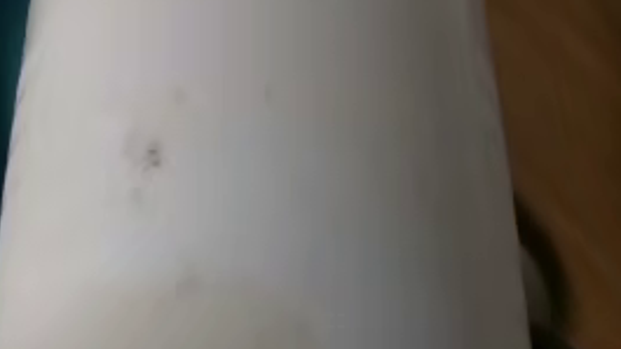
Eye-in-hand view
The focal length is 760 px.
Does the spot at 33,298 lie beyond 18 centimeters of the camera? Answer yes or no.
no

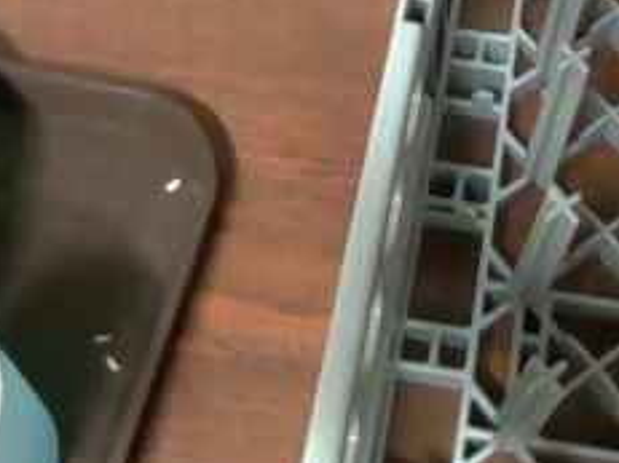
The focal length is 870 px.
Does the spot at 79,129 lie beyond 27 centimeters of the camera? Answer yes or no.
yes

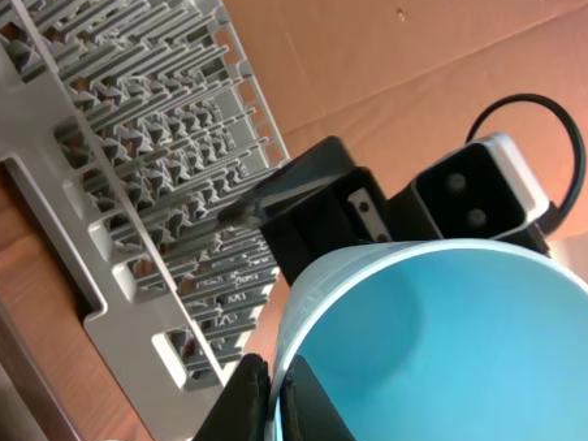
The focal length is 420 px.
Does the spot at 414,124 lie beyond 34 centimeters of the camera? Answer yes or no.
yes

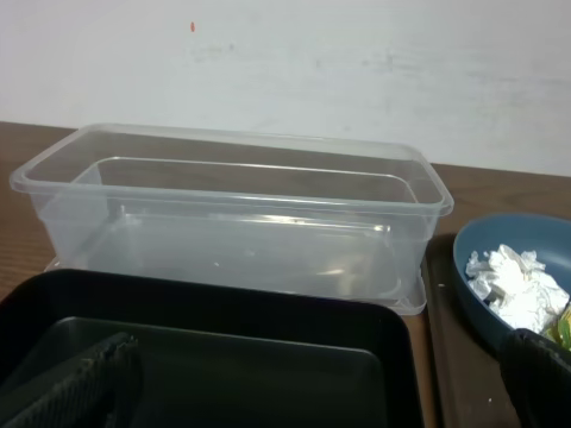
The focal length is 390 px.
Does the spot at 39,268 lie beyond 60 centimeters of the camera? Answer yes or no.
no

